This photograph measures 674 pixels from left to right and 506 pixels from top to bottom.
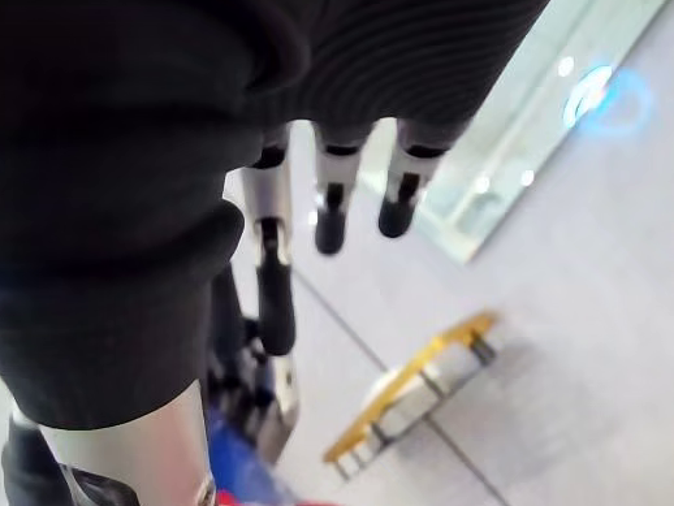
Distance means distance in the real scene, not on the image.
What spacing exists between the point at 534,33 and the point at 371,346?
0.464m

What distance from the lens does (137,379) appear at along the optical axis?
6.2 centimetres

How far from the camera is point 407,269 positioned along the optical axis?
560 millimetres

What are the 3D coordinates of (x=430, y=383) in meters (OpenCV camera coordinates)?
(0.120, 0.168, 0.495)

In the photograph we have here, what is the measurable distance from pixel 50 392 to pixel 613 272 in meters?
0.437

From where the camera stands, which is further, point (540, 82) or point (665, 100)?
point (540, 82)

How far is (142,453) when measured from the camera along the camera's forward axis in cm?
7.3

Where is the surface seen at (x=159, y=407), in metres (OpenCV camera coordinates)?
(-0.032, 0.028, 0.069)

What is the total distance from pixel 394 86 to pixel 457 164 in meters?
0.427

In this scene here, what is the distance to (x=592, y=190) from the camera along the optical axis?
37.7 centimetres

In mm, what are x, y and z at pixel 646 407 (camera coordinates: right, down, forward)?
(296, 148, 368)

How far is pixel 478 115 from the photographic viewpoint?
0.443 meters

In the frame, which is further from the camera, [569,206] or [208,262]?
[569,206]

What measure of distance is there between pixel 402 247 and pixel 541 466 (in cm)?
32.3

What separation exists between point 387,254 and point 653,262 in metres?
0.312

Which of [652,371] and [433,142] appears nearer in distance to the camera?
[433,142]

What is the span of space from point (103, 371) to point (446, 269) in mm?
486

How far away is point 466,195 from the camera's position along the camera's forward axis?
0.472 m

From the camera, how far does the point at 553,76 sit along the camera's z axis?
0.387 metres

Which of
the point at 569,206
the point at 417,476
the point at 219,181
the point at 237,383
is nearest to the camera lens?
the point at 219,181

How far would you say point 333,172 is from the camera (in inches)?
4.78

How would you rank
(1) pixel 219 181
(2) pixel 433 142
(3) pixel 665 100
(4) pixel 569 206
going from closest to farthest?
(1) pixel 219 181
(2) pixel 433 142
(3) pixel 665 100
(4) pixel 569 206

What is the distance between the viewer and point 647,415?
368 mm
